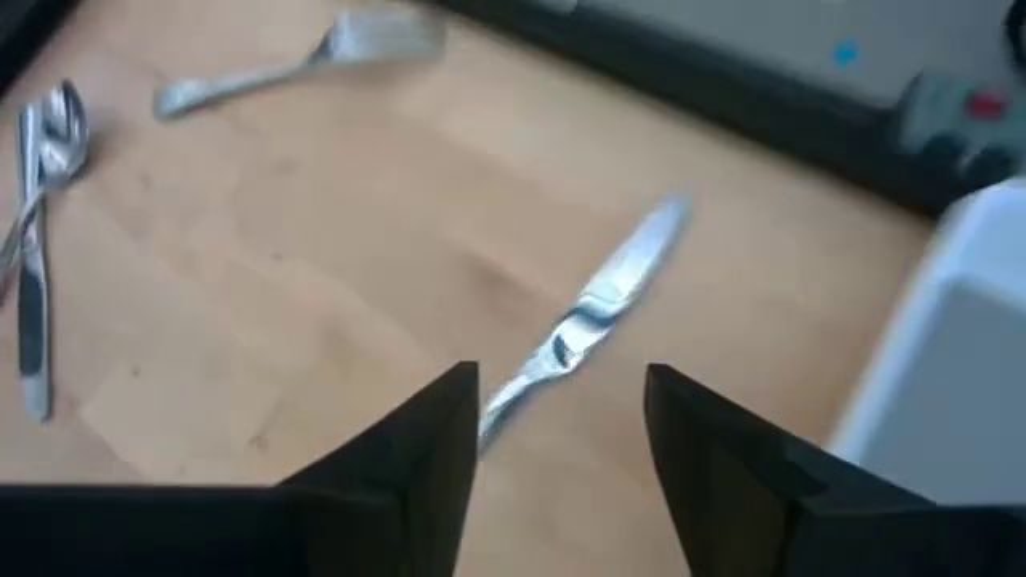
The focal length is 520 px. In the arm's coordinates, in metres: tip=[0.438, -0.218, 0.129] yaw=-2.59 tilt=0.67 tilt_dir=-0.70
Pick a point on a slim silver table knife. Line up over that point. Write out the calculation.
Slim silver table knife: at (581, 326)
Spot straight below the gripper: (609, 407)
Error right in the picture: about -0.012 m
Error up in the picture: about 0.036 m
Picture right, in the arm's axes = (cos(yaw), sin(yaw)) = (cos(-2.59), sin(-2.59)) = (-0.852, -0.524)
Picture up, in the arm's axes = (-sin(yaw), cos(yaw)) = (0.524, -0.852)
Move = error right * picture right + error up * picture up = -0.012 * (-0.852, -0.524) + 0.036 * (0.524, -0.852) = (0.029, -0.024) m
New position = tip + move = (0.438, -0.218) + (0.029, -0.024) = (0.467, -0.242) m
Distance to move = sqrt(0.029^2 + (-0.024)^2) = 0.038 m
Already lined up (within 0.02 m)? 0.038 >= 0.02, so no
